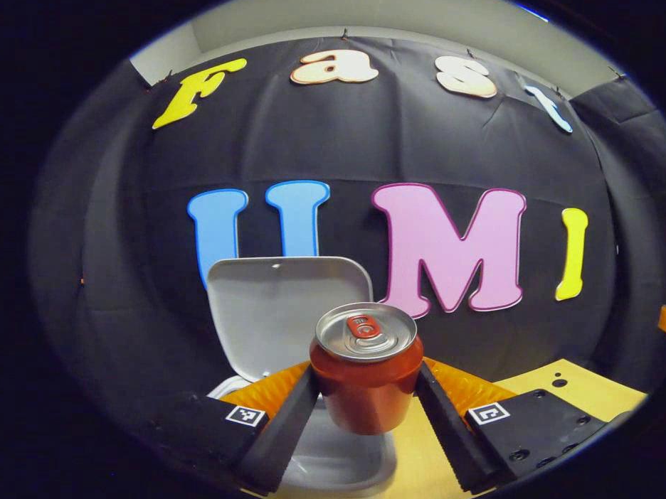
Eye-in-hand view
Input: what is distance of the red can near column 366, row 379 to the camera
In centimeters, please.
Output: 8.9
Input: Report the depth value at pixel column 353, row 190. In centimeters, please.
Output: 44.4
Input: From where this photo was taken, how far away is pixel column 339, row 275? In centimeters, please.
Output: 23.8
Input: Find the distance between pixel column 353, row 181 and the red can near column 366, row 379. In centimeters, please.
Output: 42.0
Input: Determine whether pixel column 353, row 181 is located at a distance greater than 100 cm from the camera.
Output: No.
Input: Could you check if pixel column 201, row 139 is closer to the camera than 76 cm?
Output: Yes.
